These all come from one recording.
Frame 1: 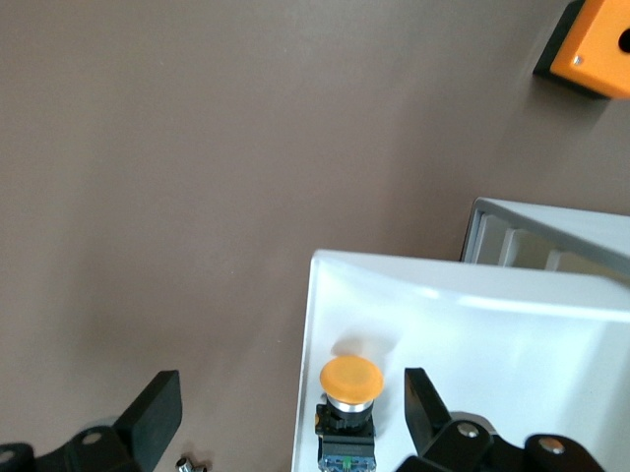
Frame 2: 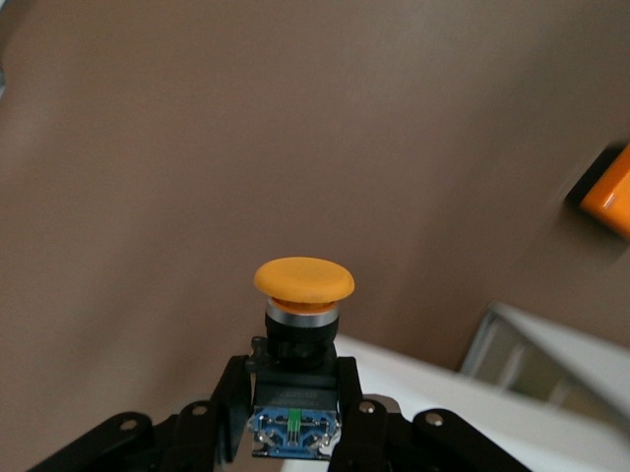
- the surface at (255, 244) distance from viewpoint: 443 millimetres.
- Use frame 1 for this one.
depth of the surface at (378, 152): 418 millimetres.
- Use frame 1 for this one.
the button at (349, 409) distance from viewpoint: 220 millimetres.
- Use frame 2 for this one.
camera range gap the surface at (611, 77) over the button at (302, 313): 242 millimetres.
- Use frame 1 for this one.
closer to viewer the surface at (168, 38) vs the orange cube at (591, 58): The orange cube at (591, 58).
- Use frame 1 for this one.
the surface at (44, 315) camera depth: 484 millimetres.
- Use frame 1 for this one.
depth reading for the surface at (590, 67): 332 millimetres.
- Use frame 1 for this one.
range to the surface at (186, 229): 447 millimetres.
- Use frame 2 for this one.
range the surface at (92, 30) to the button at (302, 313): 445 millimetres.
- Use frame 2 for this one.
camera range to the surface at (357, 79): 401 millimetres.
